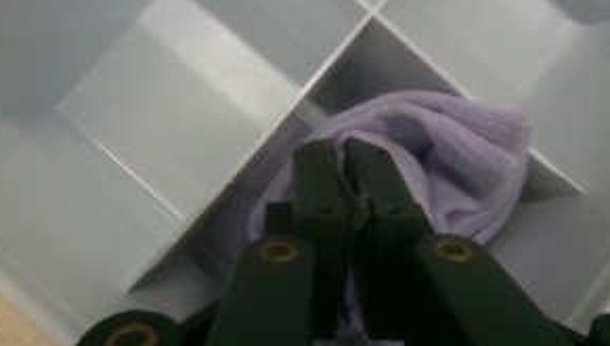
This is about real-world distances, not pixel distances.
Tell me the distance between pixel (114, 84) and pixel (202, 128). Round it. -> about 0.03 metres
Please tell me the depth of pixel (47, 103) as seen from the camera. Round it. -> about 0.14 metres
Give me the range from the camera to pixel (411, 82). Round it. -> about 0.10 metres
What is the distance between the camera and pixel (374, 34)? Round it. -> about 0.10 metres
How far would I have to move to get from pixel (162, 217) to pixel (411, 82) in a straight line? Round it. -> about 0.09 metres
